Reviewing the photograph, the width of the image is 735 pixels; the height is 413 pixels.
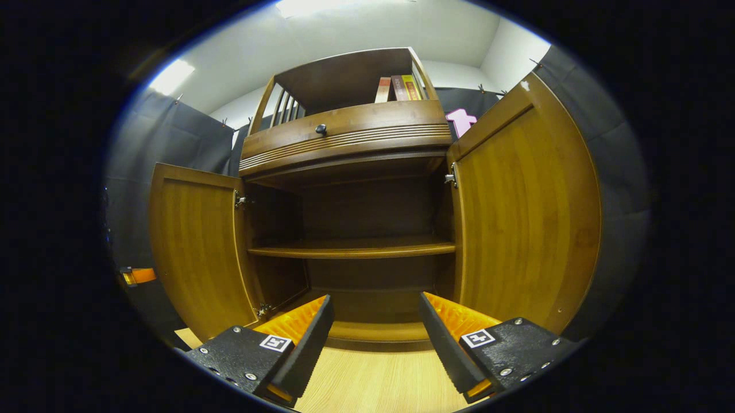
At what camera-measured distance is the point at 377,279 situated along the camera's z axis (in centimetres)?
76.1

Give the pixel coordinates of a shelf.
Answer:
(352,249)

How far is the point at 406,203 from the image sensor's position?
0.73 metres

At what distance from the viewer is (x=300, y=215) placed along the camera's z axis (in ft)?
2.63

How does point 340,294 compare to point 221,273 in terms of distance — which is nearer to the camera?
point 221,273

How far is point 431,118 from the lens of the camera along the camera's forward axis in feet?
1.16

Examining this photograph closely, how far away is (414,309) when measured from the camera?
54.6cm

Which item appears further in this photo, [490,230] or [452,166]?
[452,166]

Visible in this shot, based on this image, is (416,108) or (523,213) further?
(416,108)

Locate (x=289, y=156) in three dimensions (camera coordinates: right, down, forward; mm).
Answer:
(-200, -153, 406)

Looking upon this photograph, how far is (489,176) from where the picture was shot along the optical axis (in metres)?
0.21

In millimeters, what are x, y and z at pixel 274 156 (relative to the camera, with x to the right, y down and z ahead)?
(-248, -160, 415)

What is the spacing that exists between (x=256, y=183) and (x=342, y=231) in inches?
16.51

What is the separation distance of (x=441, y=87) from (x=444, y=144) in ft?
3.43

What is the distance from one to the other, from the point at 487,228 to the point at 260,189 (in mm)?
634

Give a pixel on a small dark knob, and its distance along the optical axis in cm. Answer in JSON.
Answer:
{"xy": [321, 129], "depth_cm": 38.1}

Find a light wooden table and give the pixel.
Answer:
[379,378]

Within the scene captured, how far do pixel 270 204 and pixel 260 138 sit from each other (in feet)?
0.89

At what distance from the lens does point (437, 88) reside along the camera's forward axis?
924 mm

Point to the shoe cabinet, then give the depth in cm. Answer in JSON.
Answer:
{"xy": [355, 190], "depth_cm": 77.9}

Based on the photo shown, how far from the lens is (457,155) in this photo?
0.31 m
